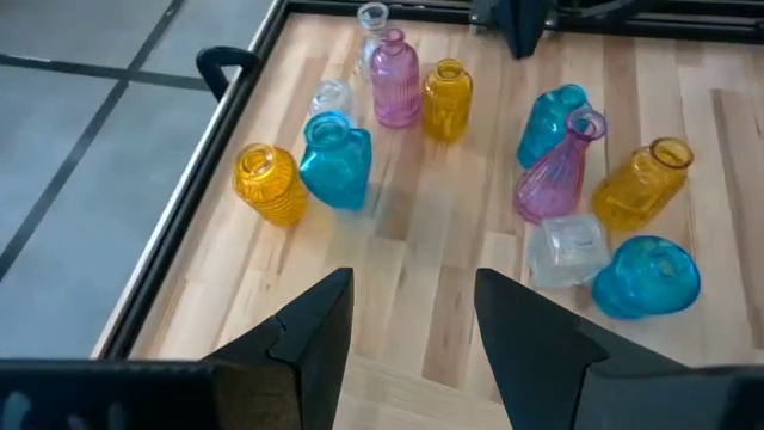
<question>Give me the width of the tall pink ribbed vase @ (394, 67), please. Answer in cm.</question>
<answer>Something like 5.7 centimeters.</answer>
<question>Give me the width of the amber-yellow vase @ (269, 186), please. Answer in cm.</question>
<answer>Something like 6.8 centimeters.</answer>
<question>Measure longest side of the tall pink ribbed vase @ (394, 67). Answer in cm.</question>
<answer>It's about 12.4 centimeters long.</answer>
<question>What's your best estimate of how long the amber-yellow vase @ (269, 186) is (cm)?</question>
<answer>Maybe 10.5 centimeters.</answer>
